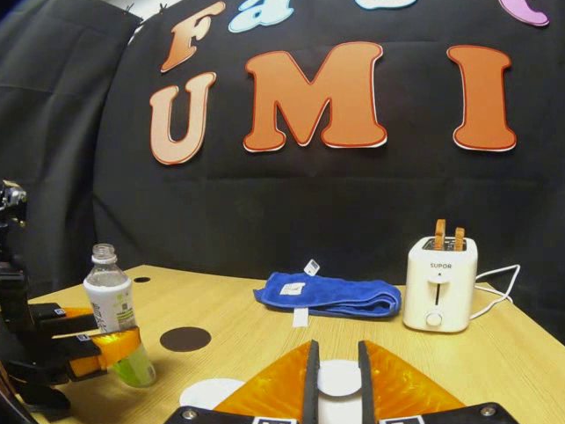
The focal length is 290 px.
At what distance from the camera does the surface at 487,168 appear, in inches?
around 19 inches
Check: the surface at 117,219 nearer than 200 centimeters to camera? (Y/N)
Y
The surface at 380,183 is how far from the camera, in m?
around 0.62 meters
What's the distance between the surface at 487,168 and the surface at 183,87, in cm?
around 96 centimeters
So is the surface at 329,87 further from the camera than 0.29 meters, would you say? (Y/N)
Y
